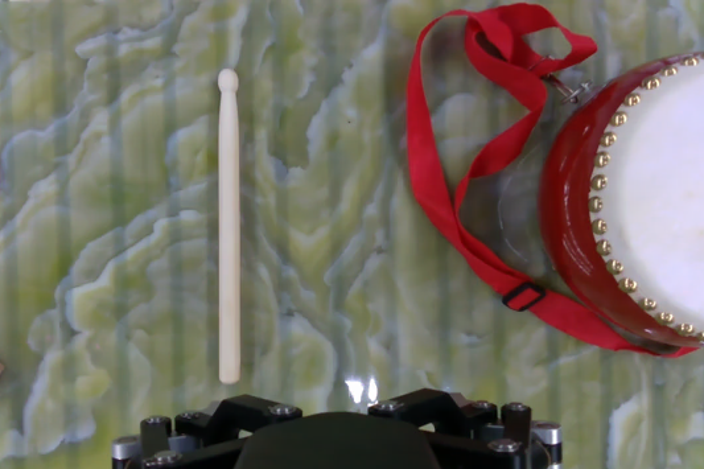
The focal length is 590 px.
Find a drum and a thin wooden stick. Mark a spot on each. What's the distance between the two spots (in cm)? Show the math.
Drum: pixel (649, 184), depth ≈ 33.6 cm
Thin wooden stick: pixel (226, 79), depth ≈ 43.4 cm
Difference in the image plane ≈ 27.0 cm
Depth difference = 43.4 - 33.6 = 9.8 cm
Distance = √(difference in the image plane² + depth difference²) = √(27.0² + 9.8²) = 28.7 cm
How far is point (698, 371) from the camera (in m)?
0.453
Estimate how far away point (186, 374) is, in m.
0.447
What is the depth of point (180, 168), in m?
0.444
